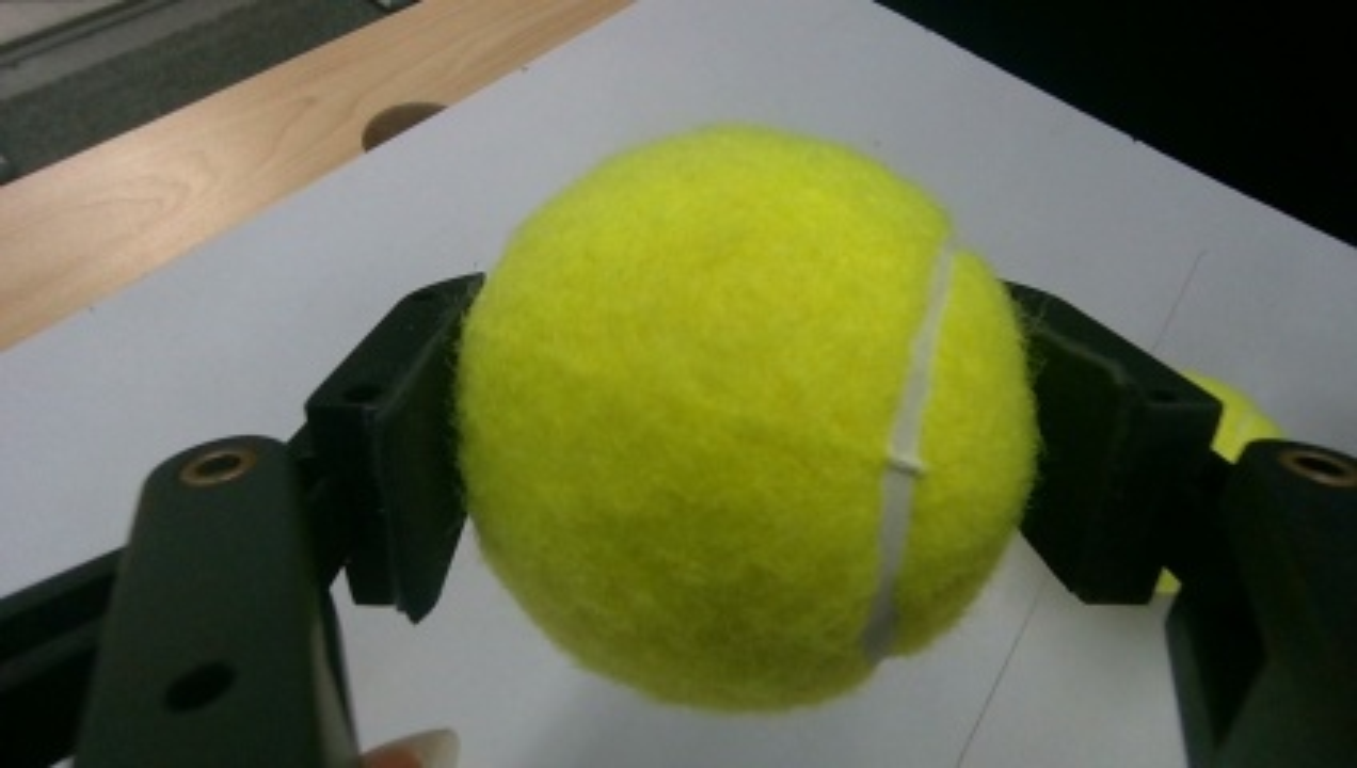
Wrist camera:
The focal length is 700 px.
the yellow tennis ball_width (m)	0.048
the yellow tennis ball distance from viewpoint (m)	0.048
